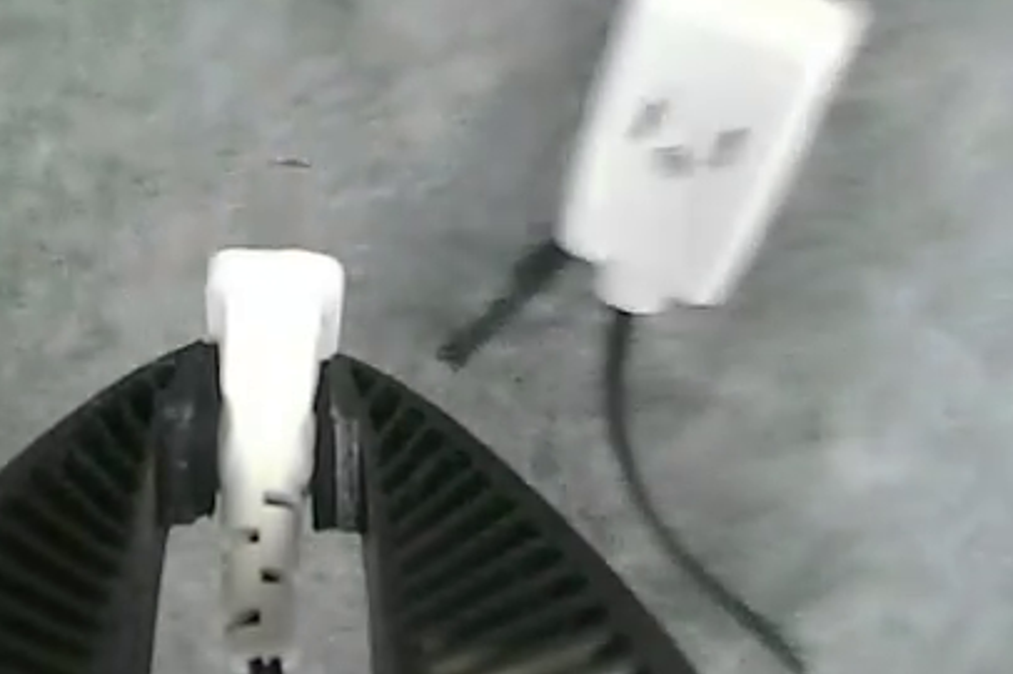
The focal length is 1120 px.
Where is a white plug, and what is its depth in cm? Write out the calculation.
Pixel: (273, 303)
Endpoints: (275, 250), (275, 657)
Apparent span = 657 - 250 = 407 px
Physical span: about 4.7 cm
Depth = focal length * physical span / apparent span = 1120 * 4.7 / 407 = 12.9 cm
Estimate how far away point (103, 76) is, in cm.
18.8
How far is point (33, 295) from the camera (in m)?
0.205
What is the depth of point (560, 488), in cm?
23.2
